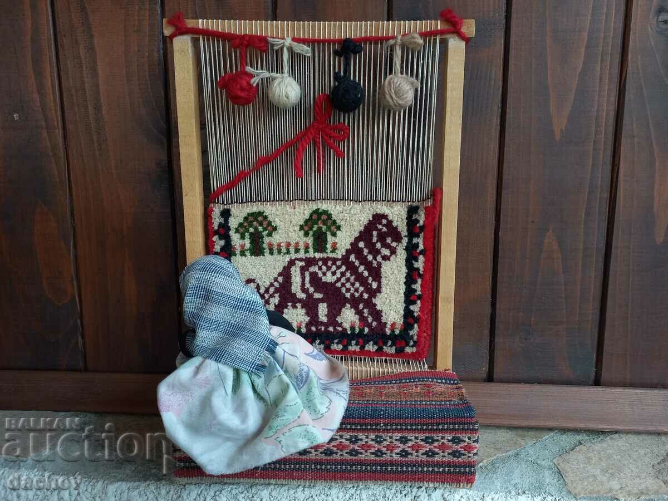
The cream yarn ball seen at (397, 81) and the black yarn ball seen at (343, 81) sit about 1.7 inches from each other.
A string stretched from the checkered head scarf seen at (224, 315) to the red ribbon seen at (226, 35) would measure 9.2 inches.
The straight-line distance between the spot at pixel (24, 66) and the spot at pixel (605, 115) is 21.7 inches.
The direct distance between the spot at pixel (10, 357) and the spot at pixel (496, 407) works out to 19.9 inches.
